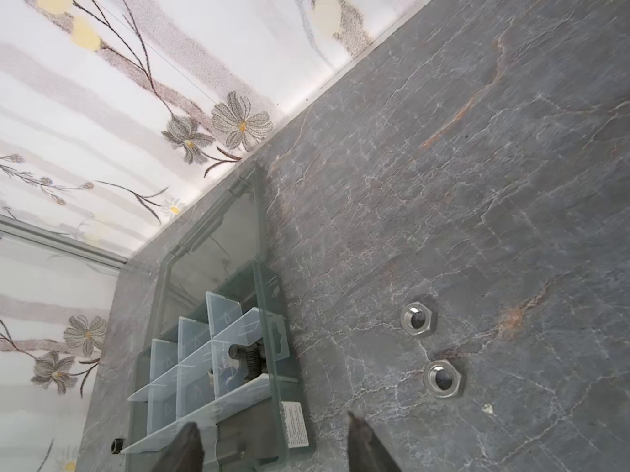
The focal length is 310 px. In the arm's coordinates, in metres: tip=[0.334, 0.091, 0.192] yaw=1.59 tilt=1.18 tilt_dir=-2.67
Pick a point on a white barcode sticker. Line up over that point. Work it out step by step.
White barcode sticker: pixel (293, 415)
Spot straight below the gripper: (470, 443)
Gap right in the picture ≈ -0.129 m
Gap up in the picture ≈ 0.021 m
Picture right, in the arm's axes = (cos(yaw), sin(yaw)) = (cos(1.59), sin(1.59)) = (-0.019, 1.000)
Picture up, in the arm's axes = (-sin(yaw), cos(yaw)) = (-1.000, -0.019)
Move = gap right × picture right + gap up × picture up = -0.129 × (-0.019, 1.000) + 0.021 × (-1.000, -0.019) = (-0.019, -0.129) m
Target = tip + move = (0.334, 0.091) + (-0.019, -0.129) = (0.315, -0.038) m
Distance to move = √((-0.019)² + (-0.129)²) = 0.130 m
Lined up already (within 0.02 m)? 0.130 ≥ 0.02, so no
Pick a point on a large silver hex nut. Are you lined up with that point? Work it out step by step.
Large silver hex nut: pixel (418, 318)
Spot straight below the gripper: (470, 443)
Gap right in the picture ≈ -0.013 m
Gap up in the picture ≈ 0.083 m
Picture right, in the arm's axes = (cos(yaw), sin(yaw)) = (cos(1.59), sin(1.59)) = (-0.019, 1.000)
Picture up, in the arm's axes = (-sin(yaw), cos(yaw)) = (-1.000, -0.019)
Move = gap right × picture right + gap up × picture up = -0.013 × (-0.019, 1.000) + 0.083 × (-1.000, -0.019) = (-0.083, -0.015) m
Target = tip + move = (0.334, 0.091) + (-0.083, -0.015) = (0.251, 0.076) m
Distance to move = √((-0.083)² + (-0.015)²) = 0.084 m
Lined up (within 0.02 m)? 0.084 ≥ 0.02, so no
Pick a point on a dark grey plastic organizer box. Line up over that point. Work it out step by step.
Dark grey plastic organizer box: pixel (220, 306)
Spot straight below the gripper: (470, 443)
Gap right in the picture ≈ -0.231 m
Gap up in the picture ≈ 0.144 m
Picture right, in the arm's axes = (cos(yaw), sin(yaw)) = (cos(1.59), sin(1.59)) = (-0.019, 1.000)
Picture up, in the arm's axes = (-sin(yaw), cos(yaw)) = (-1.000, -0.019)
Move = gap right × picture right + gap up × picture up = -0.231 × (-0.019, 1.000) + 0.144 × (-1.000, -0.019) = (-0.140, -0.234) m
Target = tip + move = (0.334, 0.091) + (-0.140, -0.234) = (0.194, -0.143) m
Distance to move = √((-0.140)² + (-0.234)²) = 0.273 m
Lined up already (within 0.02 m)? 0.273 ≥ 0.02, so no
